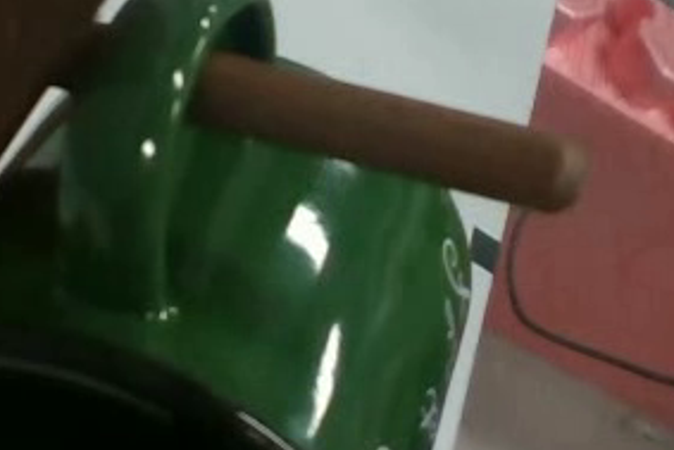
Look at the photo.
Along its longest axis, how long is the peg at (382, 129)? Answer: about 0.048m
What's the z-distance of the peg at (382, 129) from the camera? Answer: about 0.170m
